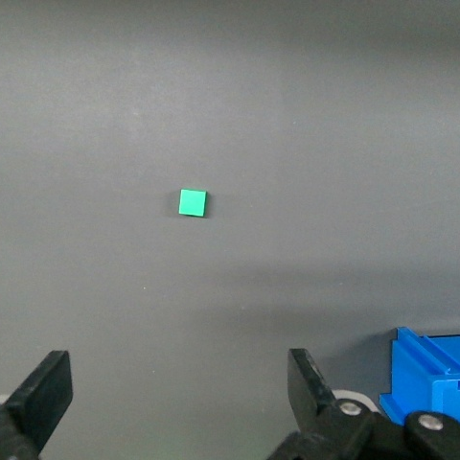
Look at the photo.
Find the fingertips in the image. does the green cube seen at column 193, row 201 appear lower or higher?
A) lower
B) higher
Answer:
B)
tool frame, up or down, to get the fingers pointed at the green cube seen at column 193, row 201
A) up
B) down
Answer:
A)
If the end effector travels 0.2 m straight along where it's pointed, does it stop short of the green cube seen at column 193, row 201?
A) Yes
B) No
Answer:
A)
